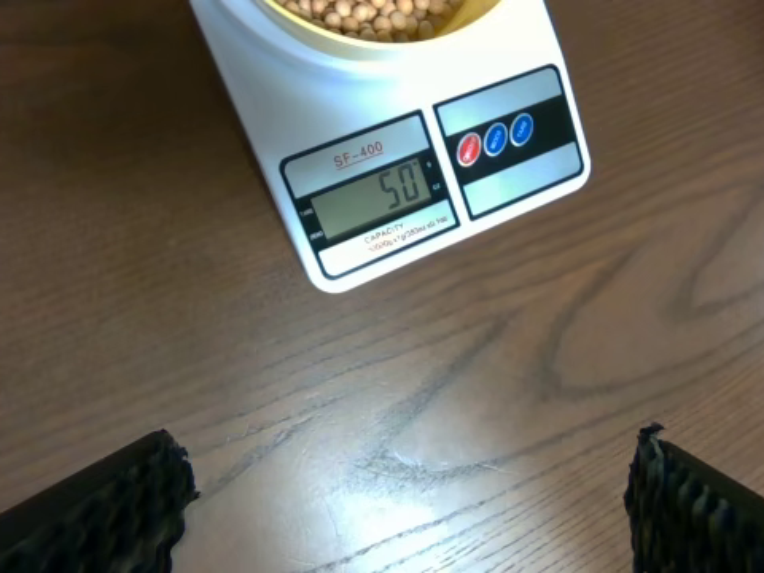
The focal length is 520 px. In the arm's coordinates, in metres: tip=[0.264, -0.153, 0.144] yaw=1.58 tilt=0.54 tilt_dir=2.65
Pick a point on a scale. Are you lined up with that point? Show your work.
Scale: at (417, 140)
Spot straight below the gripper: (321, 362)
Gap right in the image ~ 0.039 m
Gap up in the image ~ 0.100 m
Image right, in the arm's axes = (cos(yaw), sin(yaw)) = (cos(1.58), sin(1.58)) = (-0.009, 1.000)
Image up, in the arm's axes = (-sin(yaw), cos(yaw)) = (-1.000, -0.009)
Move = gap right * image right + gap up * image up = 0.039 * (-0.009, 1.000) + 0.100 * (-1.000, -0.009) = (-0.100, 0.038) m
New position = tip + move = (0.264, -0.153) + (-0.100, 0.038) = (0.164, -0.115) m
Length of the move = sqrt((-0.100)**2 + 0.038**2) = 0.107 m
Lined up (within 0.02 m)? 0.107 >= 0.02, so no
